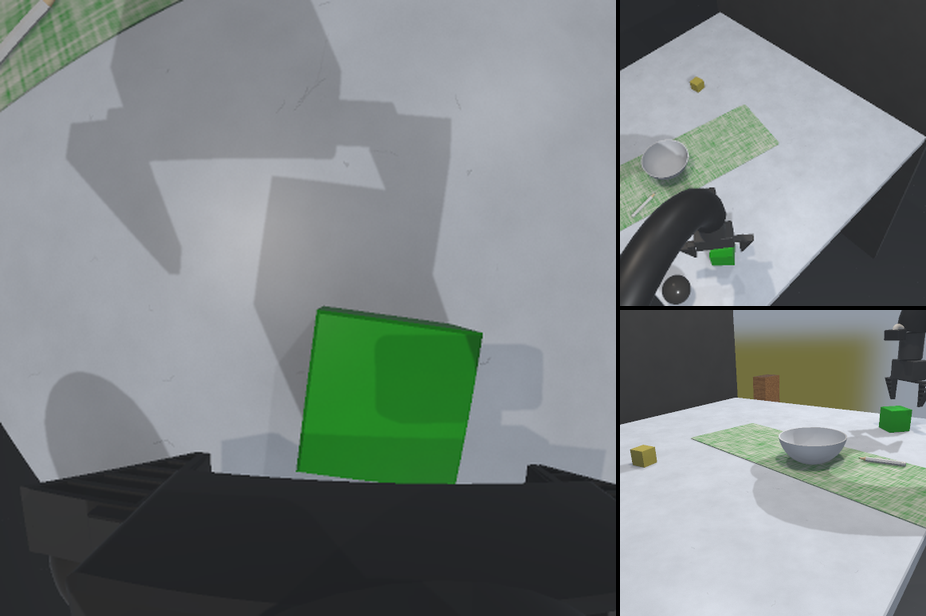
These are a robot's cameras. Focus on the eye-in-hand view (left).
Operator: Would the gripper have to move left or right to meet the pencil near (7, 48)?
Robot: left
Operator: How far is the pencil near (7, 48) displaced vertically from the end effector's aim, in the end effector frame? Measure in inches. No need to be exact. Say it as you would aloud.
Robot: up by eight inches
